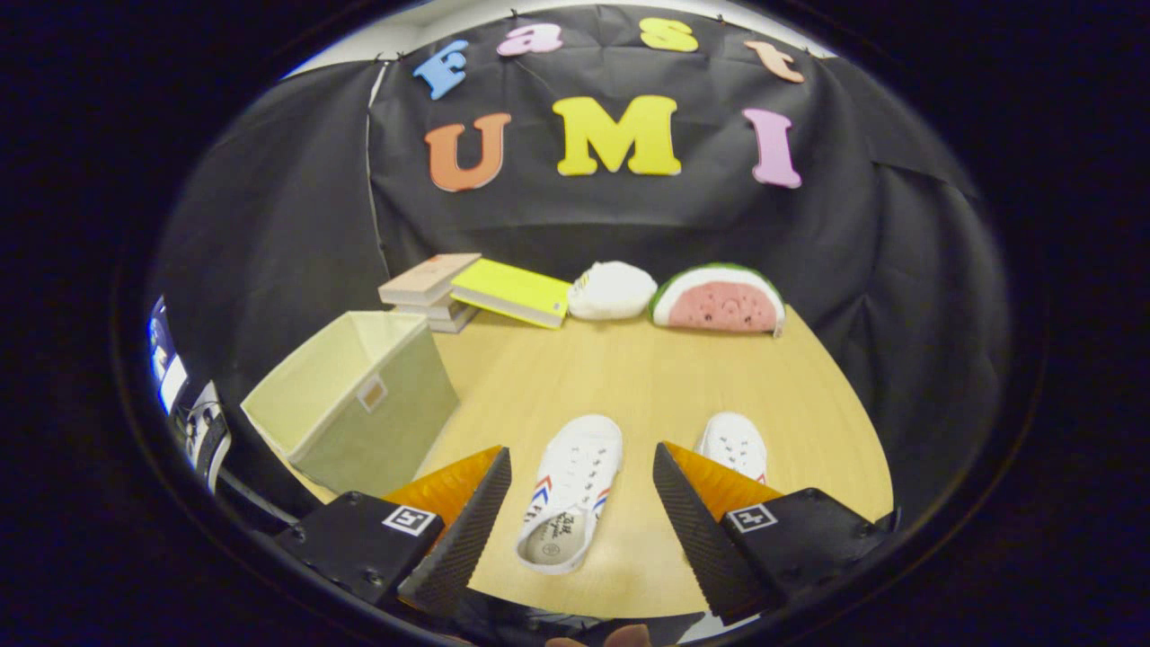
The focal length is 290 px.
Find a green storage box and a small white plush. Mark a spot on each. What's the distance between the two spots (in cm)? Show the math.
Green storage box: at (349, 407), depth: about 19.7 cm
Small white plush: at (613, 290), depth: about 58.9 cm
Difference in the image plane: about 33.6 cm
Depth difference = 58.9 - 19.7 = 39.2 cm
Straight-line distance = sqrt(difference in the image plane^2 + depth difference^2) = sqrt(33.6^2 + 39.2^2) = 51.6 cm
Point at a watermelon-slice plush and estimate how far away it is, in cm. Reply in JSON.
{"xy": [716, 297], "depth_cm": 52.5}
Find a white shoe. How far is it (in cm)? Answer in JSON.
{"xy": [580, 464], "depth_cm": 25.5}
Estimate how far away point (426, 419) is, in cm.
32.2
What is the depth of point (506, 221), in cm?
82.4
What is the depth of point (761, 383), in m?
0.387
